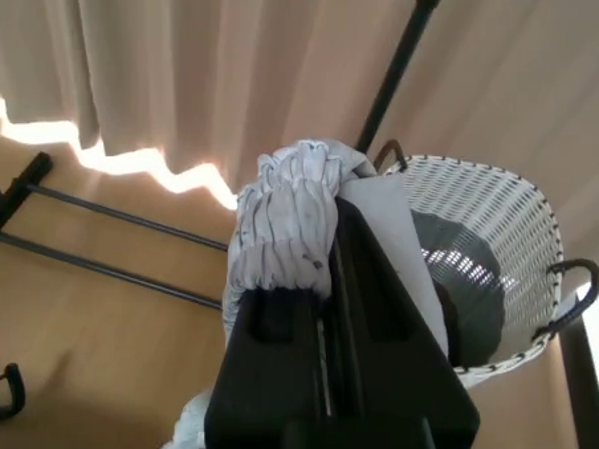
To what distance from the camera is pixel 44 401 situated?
81.8 cm

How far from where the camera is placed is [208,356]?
91.2cm

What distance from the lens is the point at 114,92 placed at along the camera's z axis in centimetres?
105.7

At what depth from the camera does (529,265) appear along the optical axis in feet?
2.309

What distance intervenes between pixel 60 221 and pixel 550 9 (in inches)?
44.52

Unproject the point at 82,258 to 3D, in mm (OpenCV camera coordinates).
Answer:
(-511, 82, 996)

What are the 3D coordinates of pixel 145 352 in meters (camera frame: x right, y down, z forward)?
(-0.326, 0.273, 0.896)

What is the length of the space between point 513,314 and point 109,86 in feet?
3.314

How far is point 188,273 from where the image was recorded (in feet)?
3.373

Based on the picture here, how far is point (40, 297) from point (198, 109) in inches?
22.50

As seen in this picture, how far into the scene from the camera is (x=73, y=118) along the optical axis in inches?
44.70

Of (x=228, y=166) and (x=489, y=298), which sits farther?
(x=228, y=166)

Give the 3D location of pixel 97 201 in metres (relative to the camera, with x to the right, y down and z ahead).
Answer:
(-0.524, -0.058, 1.098)

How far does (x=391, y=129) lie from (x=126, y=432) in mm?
845

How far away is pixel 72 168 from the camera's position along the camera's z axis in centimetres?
113.8

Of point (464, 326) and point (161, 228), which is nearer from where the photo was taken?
point (464, 326)

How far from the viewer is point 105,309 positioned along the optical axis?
0.946 metres

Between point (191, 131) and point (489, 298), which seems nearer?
point (489, 298)

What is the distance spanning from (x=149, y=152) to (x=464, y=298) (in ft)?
2.898

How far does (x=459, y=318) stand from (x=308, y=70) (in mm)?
600

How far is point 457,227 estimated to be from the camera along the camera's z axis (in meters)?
0.904
